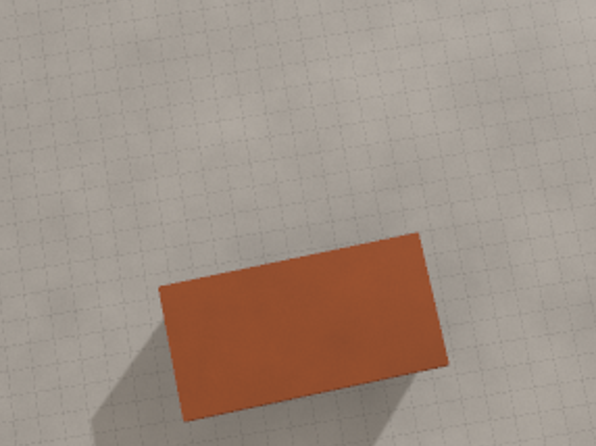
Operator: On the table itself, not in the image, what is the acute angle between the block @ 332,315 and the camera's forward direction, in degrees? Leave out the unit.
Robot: 78
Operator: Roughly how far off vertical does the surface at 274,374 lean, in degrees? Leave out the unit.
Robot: 90
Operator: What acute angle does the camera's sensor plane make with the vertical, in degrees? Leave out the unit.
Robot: 82
